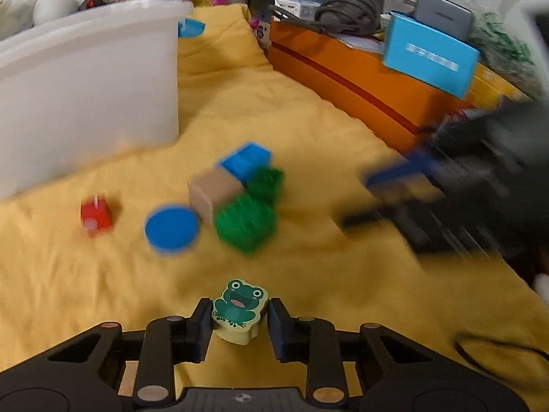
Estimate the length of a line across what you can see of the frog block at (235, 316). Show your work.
Physical size ≈ 3.1 cm
Edge pixels: (229, 341), (245, 282)
Size in the image = √((245 - 229)² + (341 - 282)²) = 61 px
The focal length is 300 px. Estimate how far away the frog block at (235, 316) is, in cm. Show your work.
Depth = focal length × physical size / size in the image = 300 × 3.1 / 61 = 15.2 cm
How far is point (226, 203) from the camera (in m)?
0.206
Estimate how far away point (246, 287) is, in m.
0.147
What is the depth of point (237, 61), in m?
0.374
